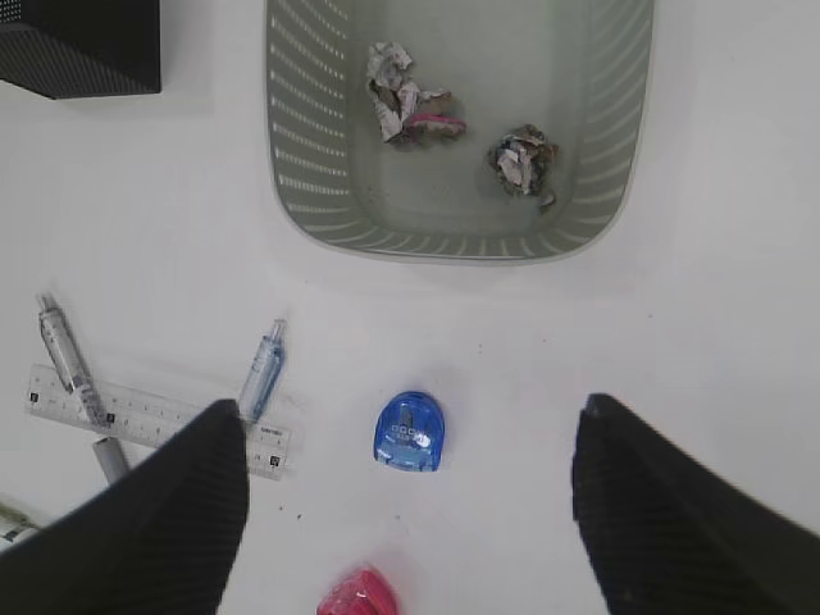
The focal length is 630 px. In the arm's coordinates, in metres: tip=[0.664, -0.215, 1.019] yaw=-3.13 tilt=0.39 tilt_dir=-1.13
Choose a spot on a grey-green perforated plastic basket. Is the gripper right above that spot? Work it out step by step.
Grey-green perforated plastic basket: at (556, 64)
Going straight down, the gripper lands at: (469, 298)
Error right in the image ≈ 0.045 m
Error up in the image ≈ 0.124 m
Image right, in the arm's axes = (cos(yaw), sin(yaw)) = (cos(-3.13), sin(-3.13)) = (-1.000, -0.012)
Image up, in the arm's axes = (-sin(yaw), cos(yaw)) = (0.012, -1.000)
Move = error right · image right + error up · image up = 0.045 · (-1.000, -0.012) + 0.124 · (0.012, -1.000) = (-0.044, -0.125) m
Target = tip + move = (0.664, -0.215) + (-0.044, -0.125) = (0.620, -0.340) m
Length of the move = √((-0.044)² + (-0.125)²) = 0.133 m
Lined up (within 0.02 m)? 0.133 ≥ 0.02, so no
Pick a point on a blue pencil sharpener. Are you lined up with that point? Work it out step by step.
Blue pencil sharpener: at (408, 442)
Going straight down, the gripper lands at: (469, 298)
Error right in the image ≈ -0.031 m
Error up in the image ≈ -0.075 m
Image right, in the arm's axes = (cos(yaw), sin(yaw)) = (cos(-3.13), sin(-3.13)) = (-1.000, -0.012)
Image up, in the arm's axes = (-sin(yaw), cos(yaw)) = (0.012, -1.000)
Move = error right · image right + error up · image up = -0.031 · (-1.000, -0.012) + (-0.075) · (0.012, -1.000) = (0.030, 0.075) m
Target = tip + move = (0.664, -0.215) + (0.030, 0.075) = (0.694, -0.140) m
Length of the move = √(0.030² + 0.075²) = 0.081 m
Lined up (within 0.02 m)? 0.081 ≥ 0.02, so no
